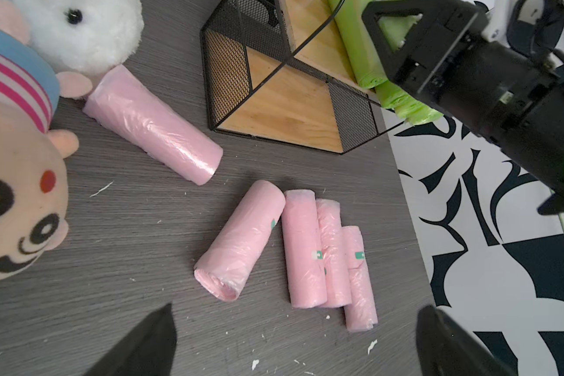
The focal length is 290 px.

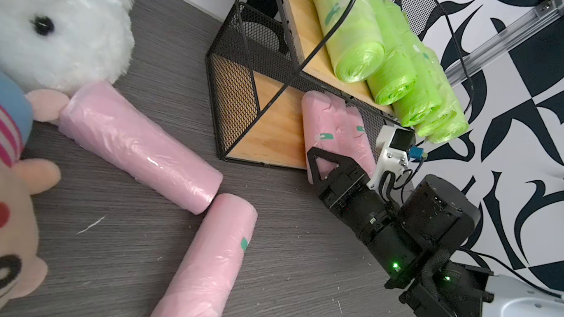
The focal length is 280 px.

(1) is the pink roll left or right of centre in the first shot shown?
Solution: left
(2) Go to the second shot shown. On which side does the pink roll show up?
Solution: left
